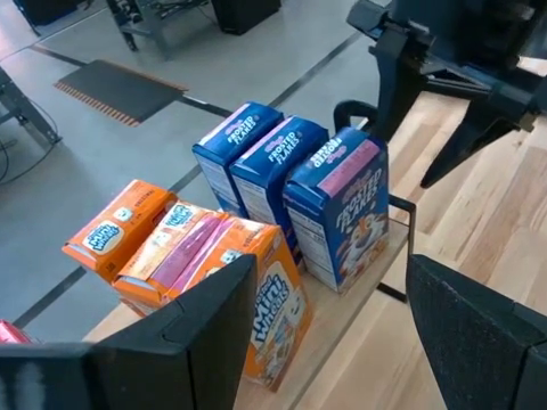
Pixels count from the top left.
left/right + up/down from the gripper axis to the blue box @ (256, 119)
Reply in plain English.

In gripper coordinates, pointing the fingers straight at the blue box @ (256, 119) calls for a shift of 49 millimeters to the left and 20 millimeters up.

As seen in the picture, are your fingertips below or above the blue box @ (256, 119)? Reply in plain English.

In the picture, the fingertips are below the blue box @ (256, 119).

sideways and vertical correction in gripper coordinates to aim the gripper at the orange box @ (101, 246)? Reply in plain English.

It's 141 millimeters to the left and 49 millimeters down in the gripper's frame.

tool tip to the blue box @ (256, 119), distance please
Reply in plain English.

I'd put it at 222 millimeters.

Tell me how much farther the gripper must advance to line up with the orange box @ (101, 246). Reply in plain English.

About 118 millimeters along the axis.

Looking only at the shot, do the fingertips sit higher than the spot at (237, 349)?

Yes.

